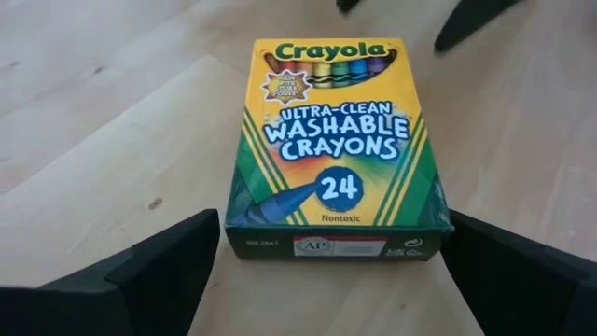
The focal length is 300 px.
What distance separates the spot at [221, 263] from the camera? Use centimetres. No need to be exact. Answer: 11
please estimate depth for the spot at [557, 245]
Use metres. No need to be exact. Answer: 0.12
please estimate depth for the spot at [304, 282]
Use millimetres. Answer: 107
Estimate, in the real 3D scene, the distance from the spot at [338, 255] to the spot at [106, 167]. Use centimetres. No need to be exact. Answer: 11
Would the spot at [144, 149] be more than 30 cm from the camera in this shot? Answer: no
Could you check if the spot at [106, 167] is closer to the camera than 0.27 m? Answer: yes
